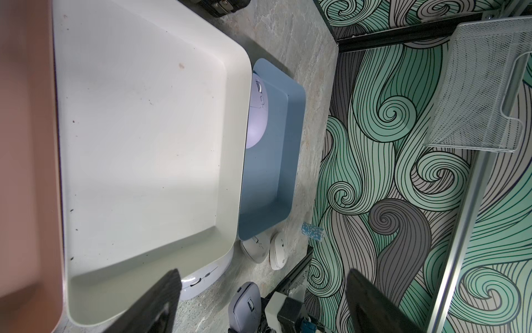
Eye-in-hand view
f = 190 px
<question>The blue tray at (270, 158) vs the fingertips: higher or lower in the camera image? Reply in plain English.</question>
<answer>The blue tray at (270, 158) is higher in the camera image.</answer>
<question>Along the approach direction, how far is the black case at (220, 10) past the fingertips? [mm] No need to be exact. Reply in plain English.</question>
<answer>Roughly 207mm.</answer>
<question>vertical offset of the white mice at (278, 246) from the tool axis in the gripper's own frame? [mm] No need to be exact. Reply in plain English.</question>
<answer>Shift 283mm down.</answer>
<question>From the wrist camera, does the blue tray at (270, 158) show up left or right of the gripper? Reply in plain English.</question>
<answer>right</answer>
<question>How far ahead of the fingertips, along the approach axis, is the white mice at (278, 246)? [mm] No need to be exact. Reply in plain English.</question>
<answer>273mm along the approach axis.</answer>
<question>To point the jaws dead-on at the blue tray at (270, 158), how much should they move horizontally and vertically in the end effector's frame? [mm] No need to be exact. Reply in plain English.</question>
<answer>Shift 17mm right and 75mm down.</answer>
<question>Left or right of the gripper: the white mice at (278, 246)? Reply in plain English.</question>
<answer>The answer is right.</answer>
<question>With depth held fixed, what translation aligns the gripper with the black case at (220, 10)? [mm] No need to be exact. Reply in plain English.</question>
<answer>Jog 49mm left and 144mm up.</answer>
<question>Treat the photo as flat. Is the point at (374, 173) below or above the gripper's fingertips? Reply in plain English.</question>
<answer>The point at (374, 173) appears above the gripper's fingertips in the photo.</answer>
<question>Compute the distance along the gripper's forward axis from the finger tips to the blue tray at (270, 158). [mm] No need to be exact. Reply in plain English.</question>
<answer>Estimated 309mm.</answer>
